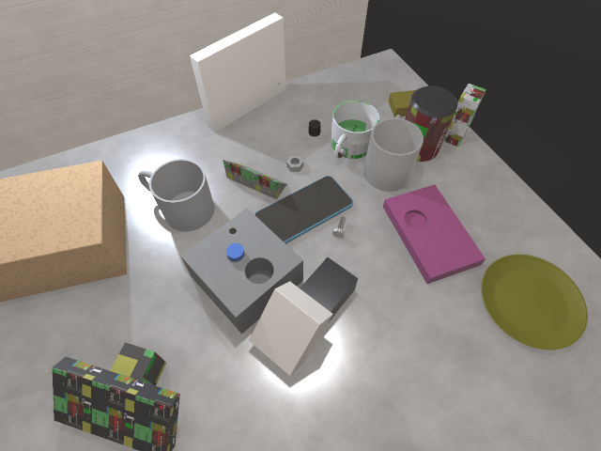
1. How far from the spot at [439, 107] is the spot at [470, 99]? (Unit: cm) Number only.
7
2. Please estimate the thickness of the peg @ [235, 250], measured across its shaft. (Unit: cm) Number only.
2
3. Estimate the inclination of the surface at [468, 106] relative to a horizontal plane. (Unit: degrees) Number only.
90
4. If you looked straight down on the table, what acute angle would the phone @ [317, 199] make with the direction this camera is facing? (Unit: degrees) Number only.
57
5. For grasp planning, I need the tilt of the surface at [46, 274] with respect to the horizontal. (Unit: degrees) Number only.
90
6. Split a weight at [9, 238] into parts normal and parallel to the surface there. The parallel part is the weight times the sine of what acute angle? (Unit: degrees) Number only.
0
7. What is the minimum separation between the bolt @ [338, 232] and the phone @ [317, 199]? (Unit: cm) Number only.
1
